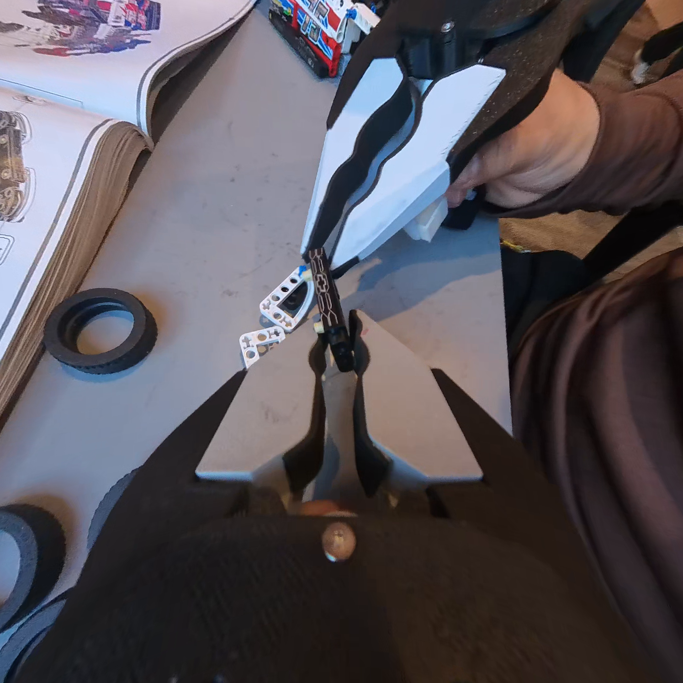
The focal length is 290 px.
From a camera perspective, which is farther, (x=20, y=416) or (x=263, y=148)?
(x=263, y=148)

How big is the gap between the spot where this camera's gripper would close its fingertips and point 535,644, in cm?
12.9

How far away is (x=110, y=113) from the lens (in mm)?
185

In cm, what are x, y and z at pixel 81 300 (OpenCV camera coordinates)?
(-12.8, -2.0, 14.1)

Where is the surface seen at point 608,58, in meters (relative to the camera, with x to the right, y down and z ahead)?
(1.977, -2.095, 2.119)

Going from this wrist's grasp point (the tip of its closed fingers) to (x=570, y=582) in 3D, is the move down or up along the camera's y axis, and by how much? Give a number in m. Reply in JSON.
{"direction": "down", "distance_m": 0.056}

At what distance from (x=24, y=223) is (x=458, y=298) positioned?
0.248m

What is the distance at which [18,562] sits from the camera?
112 mm

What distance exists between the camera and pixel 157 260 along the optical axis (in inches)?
6.74

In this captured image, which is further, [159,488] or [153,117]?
[153,117]

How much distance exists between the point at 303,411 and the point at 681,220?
0.492 meters

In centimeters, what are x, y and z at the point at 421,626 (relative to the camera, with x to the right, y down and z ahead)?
(1.1, 4.1, 4.1)

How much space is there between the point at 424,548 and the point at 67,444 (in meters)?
0.160

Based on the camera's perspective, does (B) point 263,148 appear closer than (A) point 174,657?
No

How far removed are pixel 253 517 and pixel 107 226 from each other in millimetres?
195

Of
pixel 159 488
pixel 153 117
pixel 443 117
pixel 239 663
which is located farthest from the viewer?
pixel 153 117

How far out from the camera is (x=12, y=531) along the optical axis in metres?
0.105

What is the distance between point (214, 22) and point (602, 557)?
1.693ft

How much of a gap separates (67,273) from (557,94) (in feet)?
0.882

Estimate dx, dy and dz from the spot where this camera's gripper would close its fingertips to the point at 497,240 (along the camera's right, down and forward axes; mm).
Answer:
(128, -68, 82)

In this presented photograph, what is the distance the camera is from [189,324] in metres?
0.161

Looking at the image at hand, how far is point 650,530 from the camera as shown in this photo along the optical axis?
0.499ft

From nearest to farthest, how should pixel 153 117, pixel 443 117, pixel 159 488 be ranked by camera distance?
pixel 159 488 → pixel 443 117 → pixel 153 117

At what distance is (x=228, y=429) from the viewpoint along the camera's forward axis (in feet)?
0.245

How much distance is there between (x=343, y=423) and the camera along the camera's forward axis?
15.7 cm

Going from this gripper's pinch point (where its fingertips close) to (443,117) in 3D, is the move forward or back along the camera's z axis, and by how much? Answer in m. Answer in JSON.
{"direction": "back", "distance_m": 0.037}

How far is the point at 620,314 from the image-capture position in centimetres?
21.6
